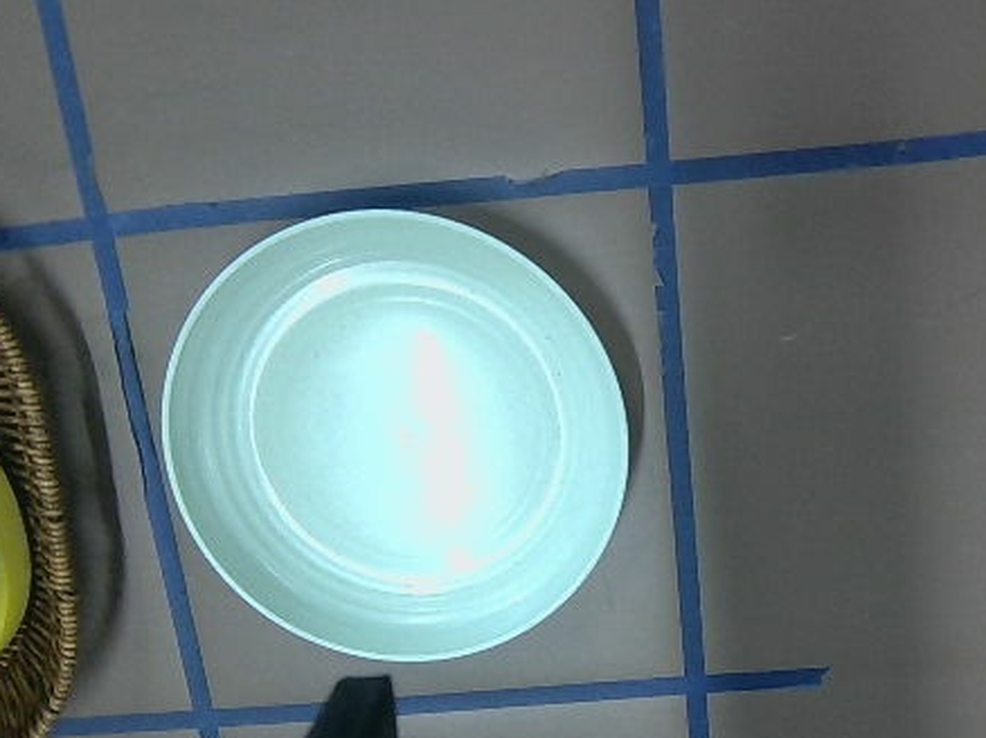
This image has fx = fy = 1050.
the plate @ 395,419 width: 19.7 cm
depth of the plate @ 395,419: 46.1 cm
